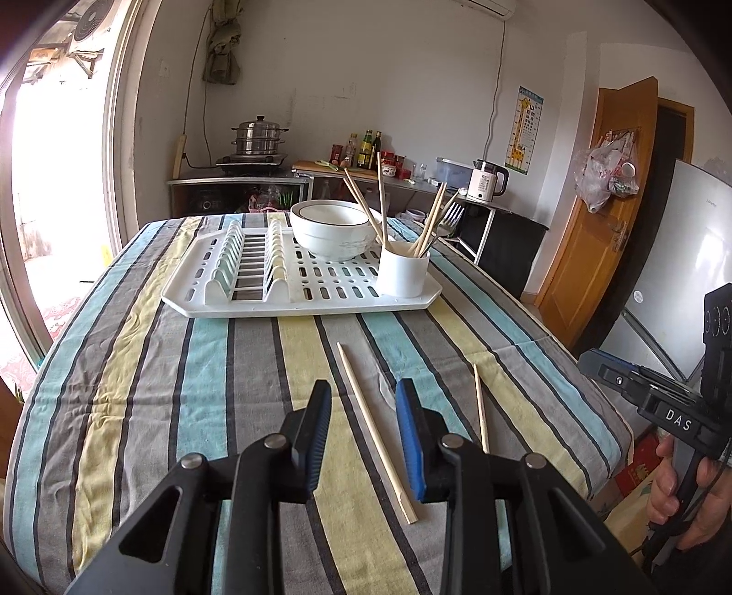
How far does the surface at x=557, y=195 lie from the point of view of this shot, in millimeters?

1593

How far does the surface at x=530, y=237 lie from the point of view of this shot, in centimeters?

177

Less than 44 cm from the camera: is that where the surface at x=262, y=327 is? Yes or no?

yes

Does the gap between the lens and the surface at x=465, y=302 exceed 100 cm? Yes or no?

no

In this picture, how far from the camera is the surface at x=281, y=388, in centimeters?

24

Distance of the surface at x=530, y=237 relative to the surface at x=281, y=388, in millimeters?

2129

